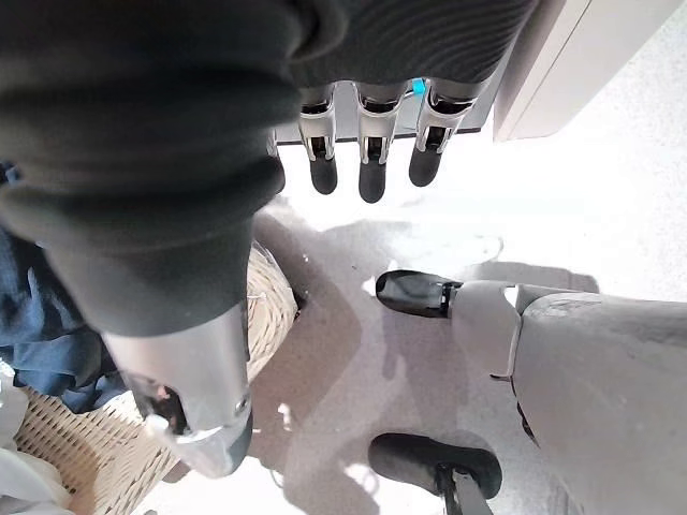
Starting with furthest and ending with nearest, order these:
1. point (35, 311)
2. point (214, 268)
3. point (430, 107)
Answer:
point (35, 311)
point (430, 107)
point (214, 268)

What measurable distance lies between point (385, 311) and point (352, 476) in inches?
10.89

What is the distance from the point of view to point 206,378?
0.080 meters

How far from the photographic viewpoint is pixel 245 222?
69 millimetres

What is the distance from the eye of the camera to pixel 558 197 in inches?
21.04

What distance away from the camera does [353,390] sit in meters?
0.565

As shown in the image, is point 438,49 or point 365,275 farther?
point 365,275

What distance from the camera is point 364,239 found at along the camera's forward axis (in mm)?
575

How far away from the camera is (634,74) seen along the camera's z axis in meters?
0.528

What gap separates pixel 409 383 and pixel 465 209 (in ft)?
0.978

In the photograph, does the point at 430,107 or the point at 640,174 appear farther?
the point at 640,174

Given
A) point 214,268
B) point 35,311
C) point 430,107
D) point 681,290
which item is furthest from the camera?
point 681,290

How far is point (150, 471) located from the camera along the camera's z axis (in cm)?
32.9

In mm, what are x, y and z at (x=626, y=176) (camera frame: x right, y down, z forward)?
(464, -151, 525)

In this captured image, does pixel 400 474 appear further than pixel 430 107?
Yes

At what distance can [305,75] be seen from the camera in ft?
0.258

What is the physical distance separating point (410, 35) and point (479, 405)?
1.898 feet

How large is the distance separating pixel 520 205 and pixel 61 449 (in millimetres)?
738

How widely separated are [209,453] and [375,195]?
15.5 centimetres

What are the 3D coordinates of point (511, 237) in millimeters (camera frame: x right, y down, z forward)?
(293, -58, 541)

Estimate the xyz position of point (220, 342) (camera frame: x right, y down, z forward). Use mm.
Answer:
(-25, 16, 78)

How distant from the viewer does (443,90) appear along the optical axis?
0.388ft

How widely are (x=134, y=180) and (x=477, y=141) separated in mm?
608
